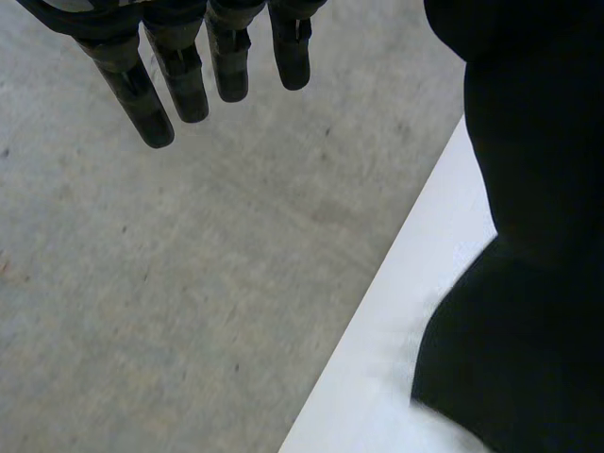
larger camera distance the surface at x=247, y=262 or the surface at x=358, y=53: the surface at x=358, y=53
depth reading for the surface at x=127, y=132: 492 mm
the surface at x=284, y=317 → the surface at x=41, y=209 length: 336 mm
